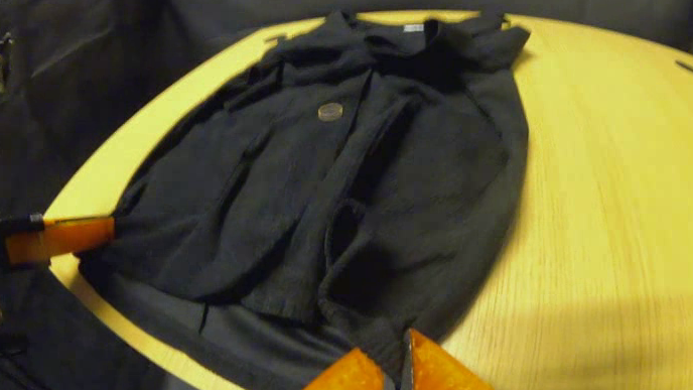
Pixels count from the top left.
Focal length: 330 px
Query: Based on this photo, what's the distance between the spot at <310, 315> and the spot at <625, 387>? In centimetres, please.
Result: Around 16.3 centimetres
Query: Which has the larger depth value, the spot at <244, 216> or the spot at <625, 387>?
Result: The spot at <244, 216>
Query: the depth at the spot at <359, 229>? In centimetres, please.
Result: Around 17.1 centimetres
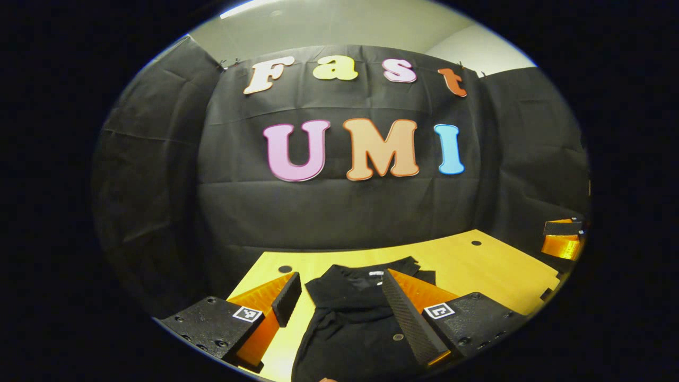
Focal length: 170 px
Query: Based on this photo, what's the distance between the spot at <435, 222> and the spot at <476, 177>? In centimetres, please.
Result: Around 38.5 centimetres
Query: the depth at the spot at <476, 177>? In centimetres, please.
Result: Around 69.2 centimetres
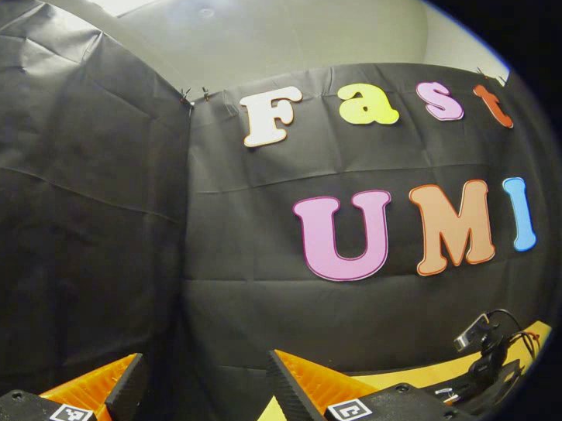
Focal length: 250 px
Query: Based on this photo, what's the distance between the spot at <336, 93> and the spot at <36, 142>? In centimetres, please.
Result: Around 101.0 centimetres
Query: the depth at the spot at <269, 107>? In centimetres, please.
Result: Around 98.2 centimetres
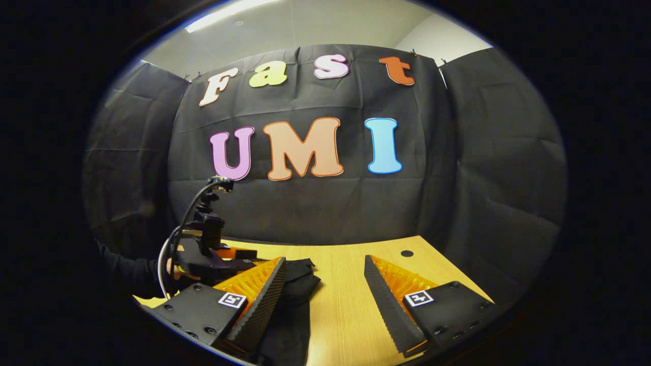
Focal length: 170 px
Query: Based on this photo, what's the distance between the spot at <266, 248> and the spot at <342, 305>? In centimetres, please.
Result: Around 45.3 centimetres
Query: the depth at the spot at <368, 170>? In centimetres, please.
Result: Around 73.8 centimetres
